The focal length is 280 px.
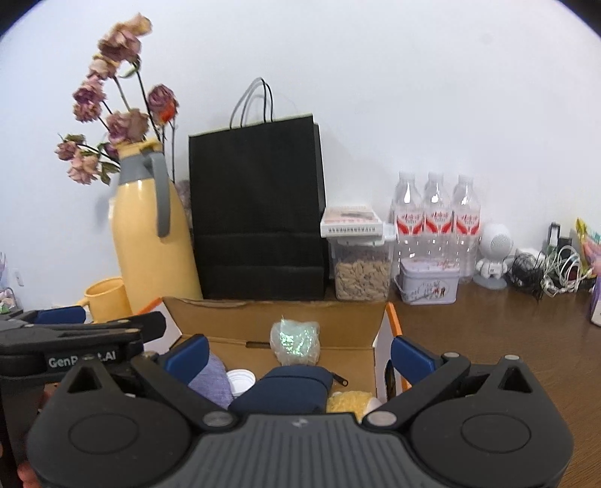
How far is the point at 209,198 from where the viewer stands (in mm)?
501

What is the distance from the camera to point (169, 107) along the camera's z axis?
13.46 inches

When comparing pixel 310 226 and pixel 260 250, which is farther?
pixel 260 250

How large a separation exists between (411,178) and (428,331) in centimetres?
29.6

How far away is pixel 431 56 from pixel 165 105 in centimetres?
53.6

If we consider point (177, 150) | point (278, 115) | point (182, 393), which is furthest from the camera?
point (177, 150)

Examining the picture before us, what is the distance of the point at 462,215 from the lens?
0.48 m

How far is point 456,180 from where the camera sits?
502mm

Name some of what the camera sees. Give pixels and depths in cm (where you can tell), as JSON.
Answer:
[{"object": "purple cloth", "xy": [212, 379], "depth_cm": 28.2}, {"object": "dark blue pouch", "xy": [286, 389]}, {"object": "white cap", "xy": [240, 379], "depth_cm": 29.2}, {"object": "open cardboard box", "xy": [275, 317]}, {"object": "shiny green packet", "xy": [297, 342], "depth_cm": 30.4}]

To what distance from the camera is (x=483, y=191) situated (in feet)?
1.63

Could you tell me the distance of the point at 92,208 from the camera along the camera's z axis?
2.249 ft

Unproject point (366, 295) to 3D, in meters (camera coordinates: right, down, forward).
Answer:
(0.117, 0.045, 0.486)

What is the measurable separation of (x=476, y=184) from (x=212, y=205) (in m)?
0.55

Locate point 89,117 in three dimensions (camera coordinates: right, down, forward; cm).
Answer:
(-45.5, -33.0, 40.0)

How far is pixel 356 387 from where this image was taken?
294 mm

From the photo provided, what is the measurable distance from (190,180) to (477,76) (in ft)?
2.16

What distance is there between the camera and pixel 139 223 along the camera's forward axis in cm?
37.5

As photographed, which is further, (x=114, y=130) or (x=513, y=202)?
(x=513, y=202)
